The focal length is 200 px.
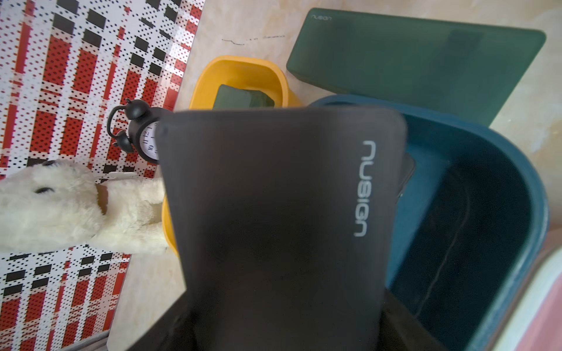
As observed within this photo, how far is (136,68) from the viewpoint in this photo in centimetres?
40.4

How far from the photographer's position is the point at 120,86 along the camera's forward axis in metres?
0.394

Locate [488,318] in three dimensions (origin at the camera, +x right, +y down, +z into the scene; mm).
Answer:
(108, 72, 104)

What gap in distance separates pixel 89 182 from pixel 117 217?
2.29 inches

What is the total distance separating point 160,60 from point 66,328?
2.108ft

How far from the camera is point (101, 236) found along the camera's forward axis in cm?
29.0

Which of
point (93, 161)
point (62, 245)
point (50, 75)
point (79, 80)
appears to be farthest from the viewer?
point (93, 161)

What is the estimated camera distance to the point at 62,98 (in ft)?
1.120

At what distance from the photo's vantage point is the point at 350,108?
2.13 inches

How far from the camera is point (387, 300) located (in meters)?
0.075

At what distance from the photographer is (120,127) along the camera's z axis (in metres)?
0.420

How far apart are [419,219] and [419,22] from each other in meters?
0.155

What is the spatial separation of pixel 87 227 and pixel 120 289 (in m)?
0.440

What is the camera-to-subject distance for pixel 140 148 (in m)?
0.321

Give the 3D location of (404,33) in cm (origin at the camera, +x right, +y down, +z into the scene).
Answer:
(10.3, -11.3, 16.9)

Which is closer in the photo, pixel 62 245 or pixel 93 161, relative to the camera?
pixel 62 245

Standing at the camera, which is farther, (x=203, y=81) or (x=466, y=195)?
(x=203, y=81)
